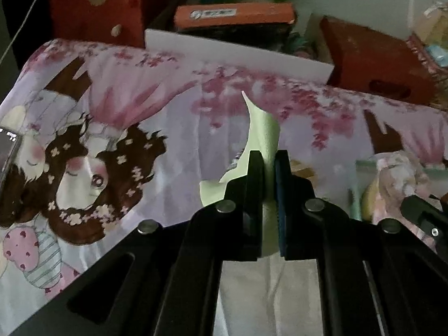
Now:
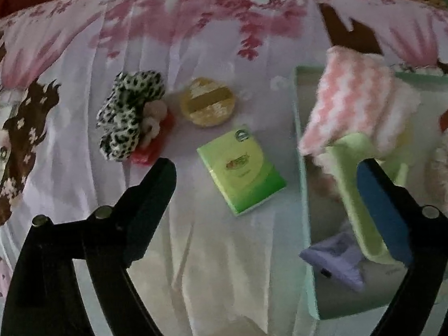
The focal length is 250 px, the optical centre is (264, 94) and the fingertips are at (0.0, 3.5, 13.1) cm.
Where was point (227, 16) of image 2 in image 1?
[302, 112]
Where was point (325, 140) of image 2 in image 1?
[380, 208]
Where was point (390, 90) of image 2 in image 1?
[415, 179]
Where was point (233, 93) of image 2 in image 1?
[313, 173]
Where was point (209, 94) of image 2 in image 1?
[300, 172]
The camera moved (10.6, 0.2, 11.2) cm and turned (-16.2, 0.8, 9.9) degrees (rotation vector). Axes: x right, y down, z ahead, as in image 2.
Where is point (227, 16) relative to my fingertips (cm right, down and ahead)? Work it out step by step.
Same point in image 1: (302, 112)
Lens distortion: small
Corrected for the turn = (302, 112) rotated by (16.2, -0.8, -9.9) degrees = (296, 34)
Shift in x = 296 - 227 = 69 px
Pixels from centre = 296 - 264 = 32 px
Depth = (focal length × move right - pixels from centre × move ahead) / shift = (250 × 10.6 - 32 × 11.2) / 69 = (2650 - 358.4) / 69 = 2291.6 / 69 = 33.2 cm
Right of the camera ≈ -5.2 cm
Down from the camera ≈ -10.7 cm
From the fingertips = (right, down, depth) - fingertips = (-5.2, -10.7, 33.2) - (0.0, 3.5, 13.1) = (-5.2, -14.2, 20.1) cm
Between the fingers? no
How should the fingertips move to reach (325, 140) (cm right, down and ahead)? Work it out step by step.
Same point in image 1: (380, 208)
Lens distortion: too large to triangulate
Estimated depth ≈ 17.8 cm
Right of the camera = (x - centre x) × depth / focal length = (325 - 264) × 17.8 / 250 = 4.3 cm
Down from the camera = (y - centre y) × depth / focal length = (140 - 94) × 17.8 / 250 = 3.3 cm
From the fingertips = (right, down, depth) - fingertips = (4.3, 3.3, 17.8) - (0.0, 3.5, 13.1) = (4.3, -0.2, 4.7) cm
Between the fingers? no
